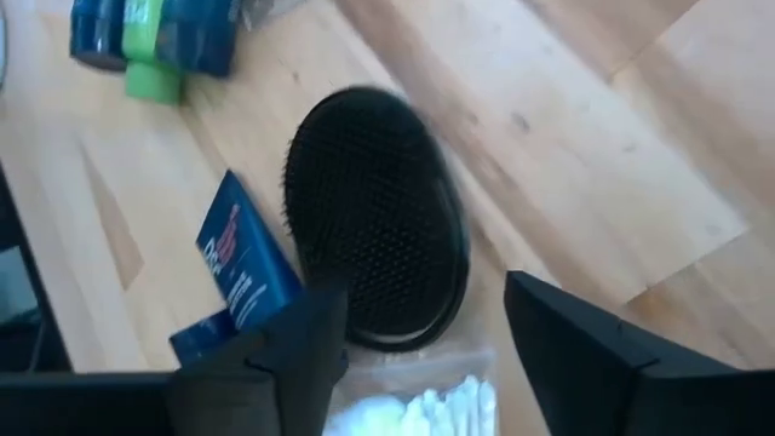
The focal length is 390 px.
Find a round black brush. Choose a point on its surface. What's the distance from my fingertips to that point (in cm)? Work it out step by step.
Where the fingertips would meet: at (434, 284), depth: about 10.9 cm
Round black brush: at (372, 204), depth: about 14.0 cm
Forward = object depth - fingertip depth = 14.0 - 10.9 = 3.1 cm
Right of the fingertips: about -1.9 cm
Down from the fingertips: about -2.3 cm
Distance = sqrt(forward^2 + right^2 + down^2) = sqrt(3.1^2 + (-1.9)^2 + (-2.3)^2) = 4.3 cm
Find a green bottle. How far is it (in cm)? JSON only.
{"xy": [154, 79], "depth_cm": 18.4}
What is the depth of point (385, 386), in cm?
14.4
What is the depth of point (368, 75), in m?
0.144
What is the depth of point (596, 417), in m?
0.068
